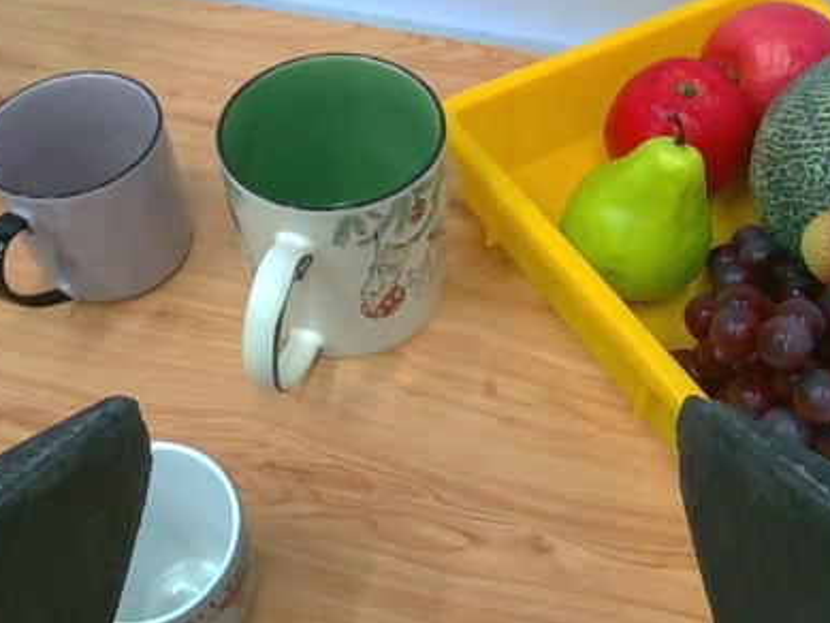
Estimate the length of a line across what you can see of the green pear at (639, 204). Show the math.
Actual span ≈ 7.0 cm
Endpoints: (603, 164), (699, 269)
Span in the image = √((699 − 603)² + (269 − 164)²) = 142 px
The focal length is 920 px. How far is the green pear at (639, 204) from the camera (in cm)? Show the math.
Depth = focal length × actual span ÷ span in the image = 920 × 7.0 ÷ 142 = 45.4 cm
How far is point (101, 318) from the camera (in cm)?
47.9
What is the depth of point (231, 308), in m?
0.482
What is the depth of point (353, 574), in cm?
39.5
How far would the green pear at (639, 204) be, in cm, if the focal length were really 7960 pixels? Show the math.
Depth = focal length × actual span ÷ span in the image = 7960 × 7.0 ÷ 142 = 392.4 cm
